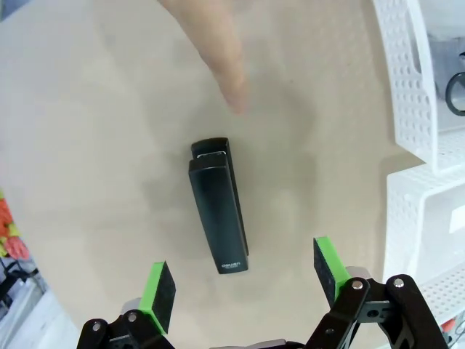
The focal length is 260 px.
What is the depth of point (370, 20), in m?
0.193
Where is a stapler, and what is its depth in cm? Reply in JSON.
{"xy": [217, 208], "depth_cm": 19.1}
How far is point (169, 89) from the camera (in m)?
0.213
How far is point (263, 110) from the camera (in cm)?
22.0
